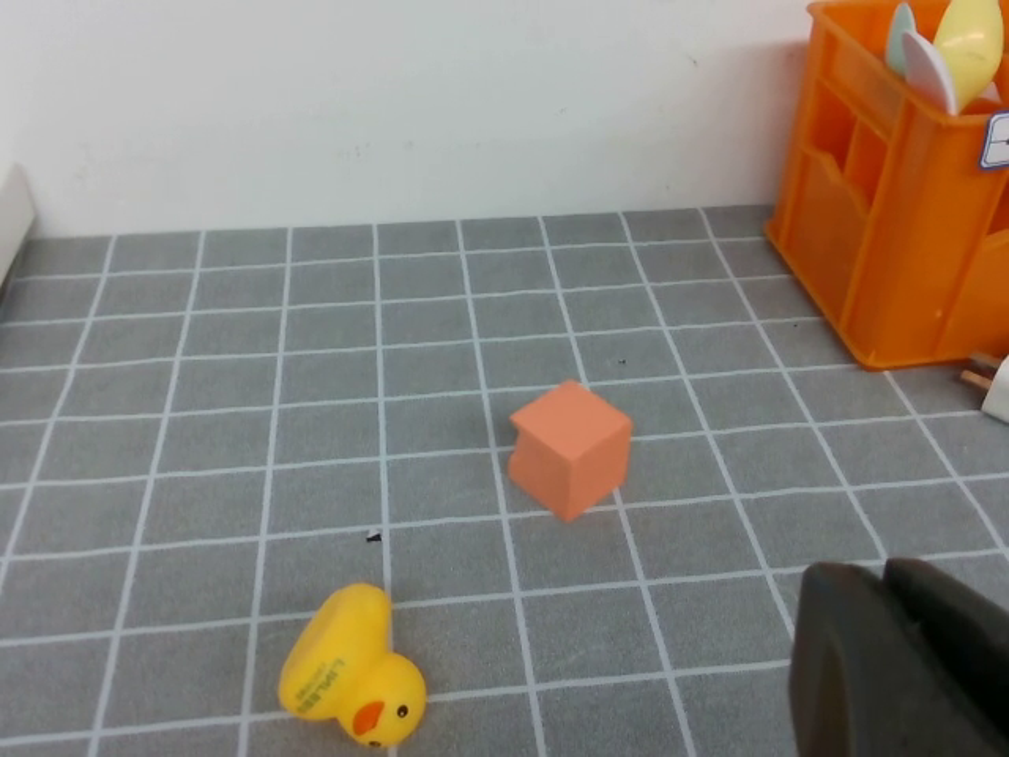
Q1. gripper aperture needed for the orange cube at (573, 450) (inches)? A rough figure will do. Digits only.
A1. 2

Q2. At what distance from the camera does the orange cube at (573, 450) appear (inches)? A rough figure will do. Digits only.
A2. 15

